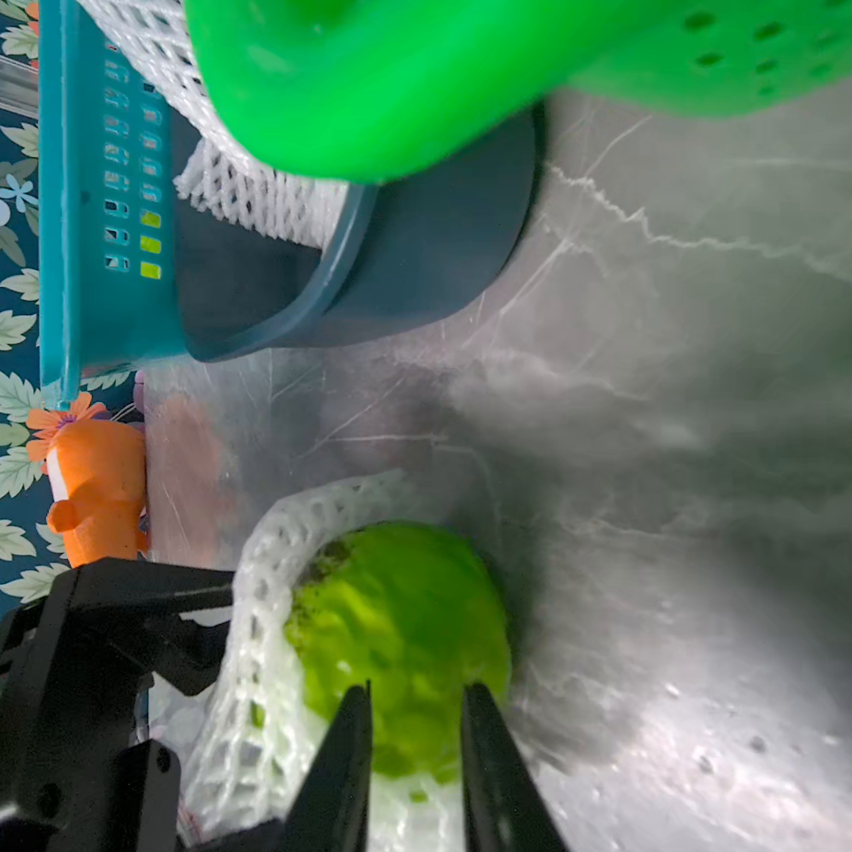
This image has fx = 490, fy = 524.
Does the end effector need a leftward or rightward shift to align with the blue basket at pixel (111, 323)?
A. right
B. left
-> B. left
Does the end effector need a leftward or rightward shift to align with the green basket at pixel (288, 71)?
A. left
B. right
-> A. left
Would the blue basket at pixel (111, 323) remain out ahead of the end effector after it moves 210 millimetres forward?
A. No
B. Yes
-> A. No
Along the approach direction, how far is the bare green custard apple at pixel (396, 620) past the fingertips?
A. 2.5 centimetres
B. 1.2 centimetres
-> A. 2.5 centimetres
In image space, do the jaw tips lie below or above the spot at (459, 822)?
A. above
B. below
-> A. above
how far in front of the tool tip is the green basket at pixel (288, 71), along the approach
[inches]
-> 0.7 inches.
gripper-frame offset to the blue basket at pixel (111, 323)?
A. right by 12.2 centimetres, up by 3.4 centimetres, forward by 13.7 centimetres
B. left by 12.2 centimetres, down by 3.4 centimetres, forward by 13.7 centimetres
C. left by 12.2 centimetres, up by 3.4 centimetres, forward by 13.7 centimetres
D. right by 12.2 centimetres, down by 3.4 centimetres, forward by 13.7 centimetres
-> C. left by 12.2 centimetres, up by 3.4 centimetres, forward by 13.7 centimetres
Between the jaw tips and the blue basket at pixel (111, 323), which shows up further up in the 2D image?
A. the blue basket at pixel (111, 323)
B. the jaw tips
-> A. the blue basket at pixel (111, 323)
